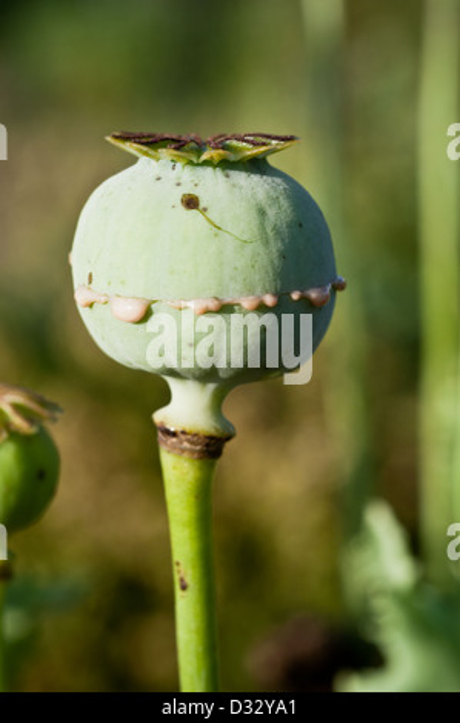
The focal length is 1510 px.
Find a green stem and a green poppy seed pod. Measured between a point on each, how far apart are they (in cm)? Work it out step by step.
Green stem: pixel (191, 568), depth ~ 24.2 cm
Green poppy seed pod: pixel (203, 265), depth ~ 22.4 cm
Gap across the image ~ 4.8 cm
Depth gap = 24.2 - 22.4 = 1.8 cm
Total distance = sqrt(gap across the image**2 + depth gap**2) = sqrt(4.8**2 + 1.8**2) = 5.1 cm
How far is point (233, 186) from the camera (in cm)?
22.8
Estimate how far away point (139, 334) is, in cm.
23.1
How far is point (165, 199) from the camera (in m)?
0.23
